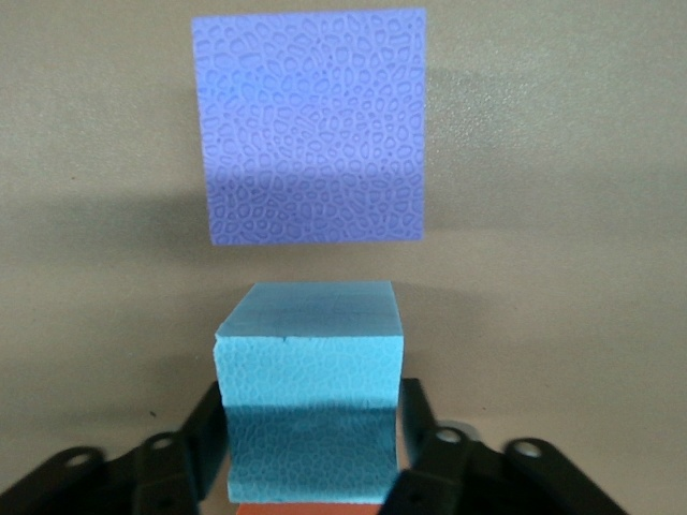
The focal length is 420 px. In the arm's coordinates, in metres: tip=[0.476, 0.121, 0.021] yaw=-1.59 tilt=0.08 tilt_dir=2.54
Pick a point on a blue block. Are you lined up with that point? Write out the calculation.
Blue block: pixel (309, 402)
Spot straight below the gripper: (318, 410)
Error right in the image ≈ 0.001 m
Error up in the image ≈ 0.022 m
Image right, in the arm's axes = (cos(yaw), sin(yaw)) = (cos(-1.59), sin(-1.59)) = (-0.019, -1.000)
Image up, in the arm's axes = (-sin(yaw), cos(yaw)) = (1.000, -0.019)
Move = error right × image right + error up × image up = 0.001 × (-0.019, -1.000) + 0.022 × (1.000, -0.019) = (0.022, -0.001) m
Target = tip + move = (0.476, 0.121) + (0.022, -0.001) = (0.498, 0.120) m
Length of the move = √(0.022² + (-0.001)²) = 0.022 m
Lined up (within 0.02 m)? 0.022 ≥ 0.02, so no
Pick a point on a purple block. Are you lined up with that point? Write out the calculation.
Purple block: pixel (311, 127)
Spot straight below the gripper: (318, 410)
Error right in the image ≈ 0.005 m
Error up in the image ≈ 0.102 m
Image right, in the arm's axes = (cos(yaw), sin(yaw)) = (cos(-1.59), sin(-1.59)) = (-0.019, -1.000)
Image up, in the arm's axes = (-sin(yaw), cos(yaw)) = (1.000, -0.019)
Move = error right × image right + error up × image up = 0.005 × (-0.019, -1.000) + 0.102 × (1.000, -0.019) = (0.102, -0.007) m
Target = tip + move = (0.476, 0.121) + (0.102, -0.007) = (0.578, 0.114) m
Length of the move = √(0.102² + (-0.007)²) = 0.102 m
Lined up (within 0.02 m)? 0.102 ≥ 0.02, so no
